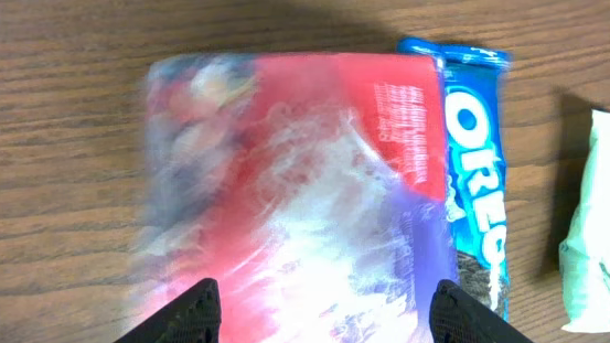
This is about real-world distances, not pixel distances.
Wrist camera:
Measure the straight-line distance from pixel (54, 84) to pixel (286, 75). Reply in plain English. Answer: roughly 11.6 cm
What's nearer the camera in this picture, pixel (196, 82) or pixel (14, 97)? Reply in plain English. Answer: I'd say pixel (196, 82).
Need depth of pixel (40, 311) from the camera. Reply in plain English. Answer: Estimated at 16.8 cm.
Okay, pixel (54, 84) versus pixel (220, 135): which one's closer to the camera? Reply in plain English. Answer: Pixel (220, 135) is closer to the camera.
For this image, determine the depth of pixel (382, 168). Reply in plain English. Answer: About 13.5 cm from the camera.
So how far is pixel (40, 311) from pixel (14, 97)? Reply in plain English. Answer: Roughly 9.8 cm in a straight line.
